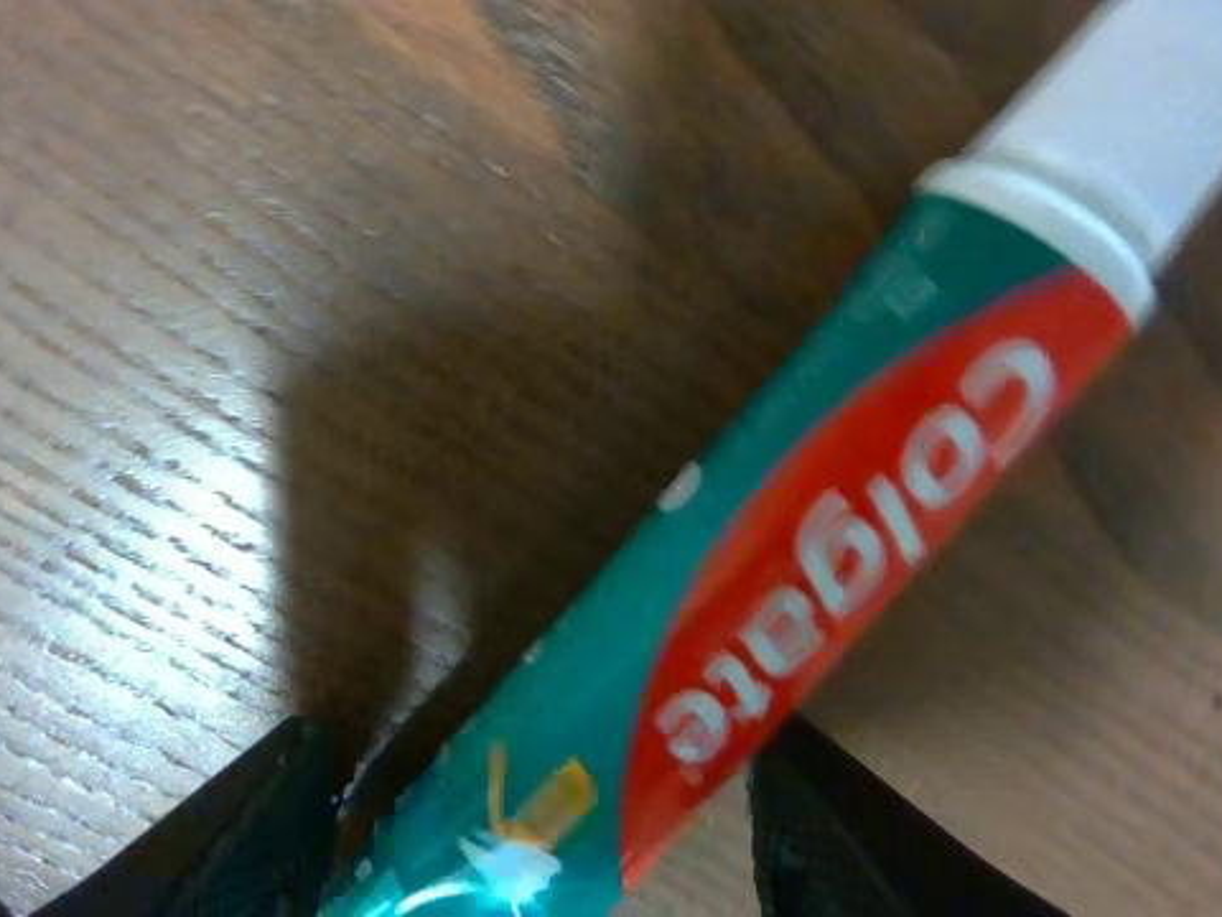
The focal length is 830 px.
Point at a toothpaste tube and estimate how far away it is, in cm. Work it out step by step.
Location: (1001, 296)
Edges: (740, 418), (917, 568)
Apparent size = sqrt((917 - 740)^2 + (568 - 418)^2) = 232 px
True size ≈ 2.0 cm
Distance = focal length * true size / apparent size = 830 * 2.0 / 232 = 7.2 cm
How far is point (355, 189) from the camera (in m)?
0.081
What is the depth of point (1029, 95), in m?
0.074
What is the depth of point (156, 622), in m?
0.092
